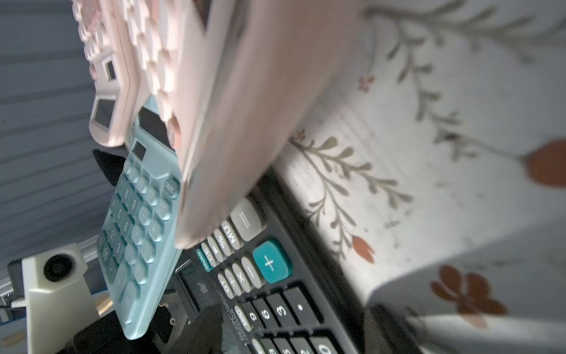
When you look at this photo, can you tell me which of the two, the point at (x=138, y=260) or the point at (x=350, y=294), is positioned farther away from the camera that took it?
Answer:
The point at (x=138, y=260).
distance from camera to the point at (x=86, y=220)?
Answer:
About 675 mm.
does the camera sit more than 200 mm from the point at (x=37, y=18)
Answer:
Yes.
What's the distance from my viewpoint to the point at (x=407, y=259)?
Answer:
About 72 mm.
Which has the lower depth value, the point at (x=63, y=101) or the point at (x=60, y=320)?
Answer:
The point at (x=60, y=320).
